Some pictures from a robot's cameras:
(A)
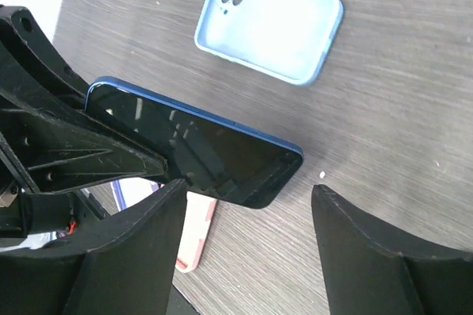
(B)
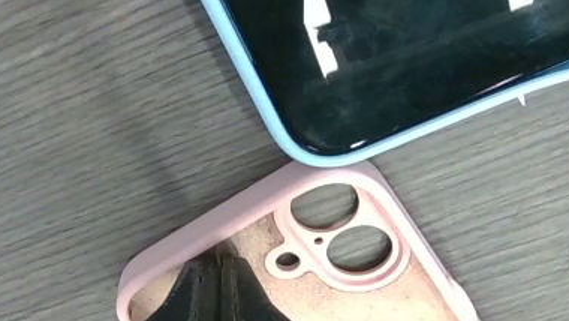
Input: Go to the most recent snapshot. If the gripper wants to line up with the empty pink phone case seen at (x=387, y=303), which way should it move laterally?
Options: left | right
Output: right
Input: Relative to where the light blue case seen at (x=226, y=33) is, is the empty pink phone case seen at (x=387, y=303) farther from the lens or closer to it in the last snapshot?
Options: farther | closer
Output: farther
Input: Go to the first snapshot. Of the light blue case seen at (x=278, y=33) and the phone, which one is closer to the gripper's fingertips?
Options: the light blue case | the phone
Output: the phone
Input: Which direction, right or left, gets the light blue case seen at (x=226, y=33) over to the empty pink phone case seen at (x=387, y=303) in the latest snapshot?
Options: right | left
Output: right
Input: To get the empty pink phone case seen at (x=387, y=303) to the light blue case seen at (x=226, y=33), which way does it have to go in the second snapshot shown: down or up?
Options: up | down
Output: up
